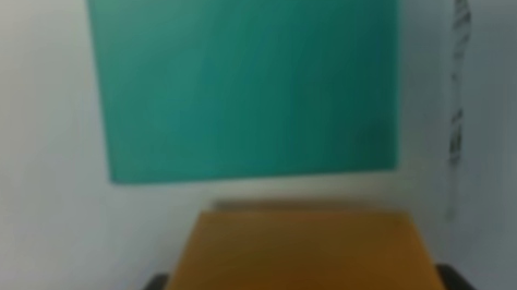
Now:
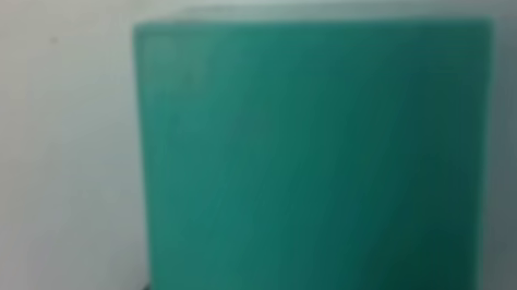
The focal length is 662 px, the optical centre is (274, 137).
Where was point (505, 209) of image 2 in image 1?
[419, 88]
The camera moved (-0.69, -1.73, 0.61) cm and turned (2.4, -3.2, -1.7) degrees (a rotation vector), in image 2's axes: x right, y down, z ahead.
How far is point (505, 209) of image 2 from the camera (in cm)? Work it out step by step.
Same point in image 1: (419, 88)
Lens distortion: small
Without the rotation = (419, 88) rotated by (-2.4, 3.2, 1.7) degrees = (459, 120)
Disparity in y = 120 - 209 = -89 px
Pixels from centre = 120 - 137 = -17 px
Depth = (focal length · move down - pixels from centre · move ahead) / disparity = (662 · (-1.73) - (-17) · 0.61) / (-89) = (-1145.26 - (-10.37)) / (-89) = -1134.89 / (-89) = 12.8 cm
